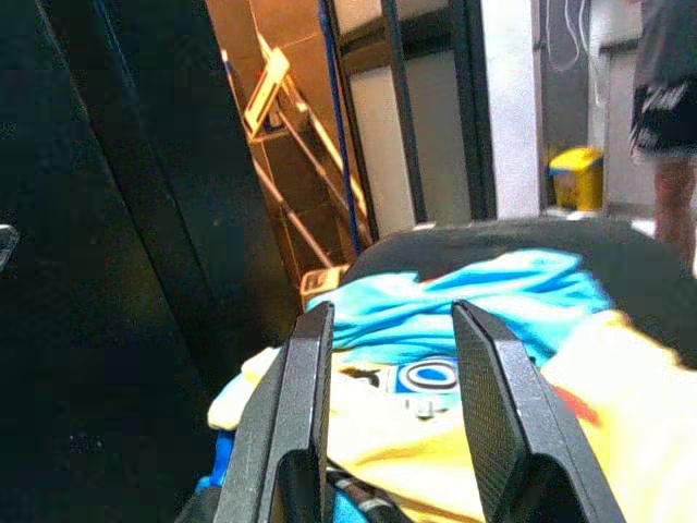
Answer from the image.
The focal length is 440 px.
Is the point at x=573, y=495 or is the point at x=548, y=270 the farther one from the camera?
the point at x=548, y=270
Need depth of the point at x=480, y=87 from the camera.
37.3 inches
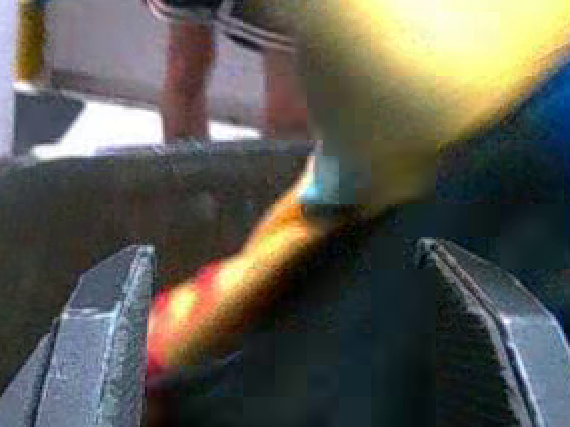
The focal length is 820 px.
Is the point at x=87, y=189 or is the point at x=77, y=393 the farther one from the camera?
the point at x=87, y=189
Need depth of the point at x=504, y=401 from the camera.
3.3 inches
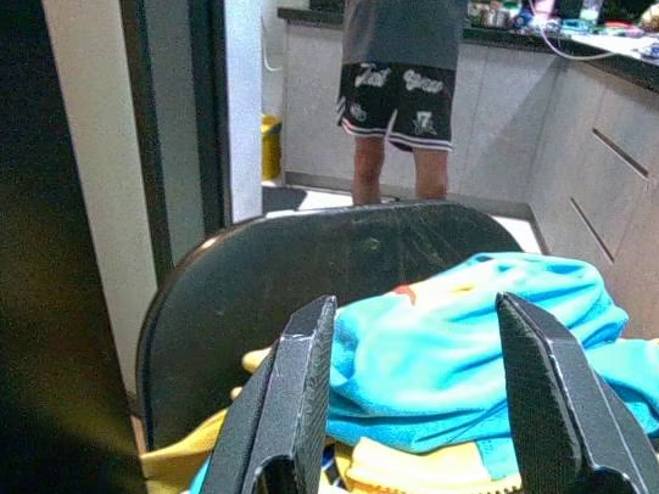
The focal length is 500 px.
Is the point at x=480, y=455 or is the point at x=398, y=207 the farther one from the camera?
the point at x=398, y=207
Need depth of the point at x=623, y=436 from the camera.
2.7 inches
